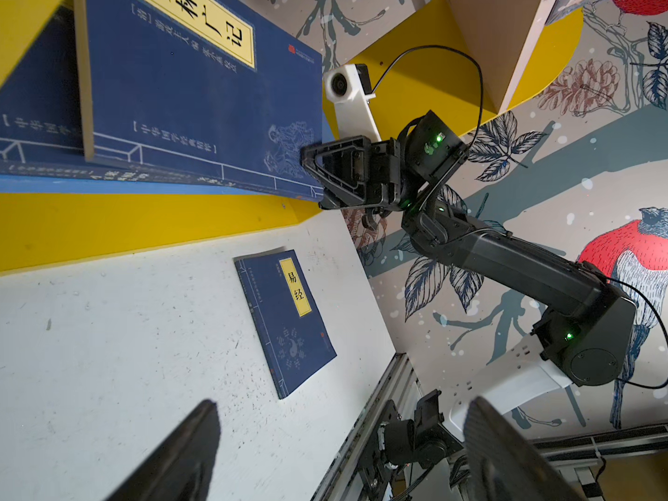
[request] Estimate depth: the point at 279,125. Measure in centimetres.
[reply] 24.5 cm.
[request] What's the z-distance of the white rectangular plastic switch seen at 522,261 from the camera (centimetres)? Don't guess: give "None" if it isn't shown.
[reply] None
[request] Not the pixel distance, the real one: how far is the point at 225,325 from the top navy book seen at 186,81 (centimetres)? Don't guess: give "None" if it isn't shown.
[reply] 28.8 cm.
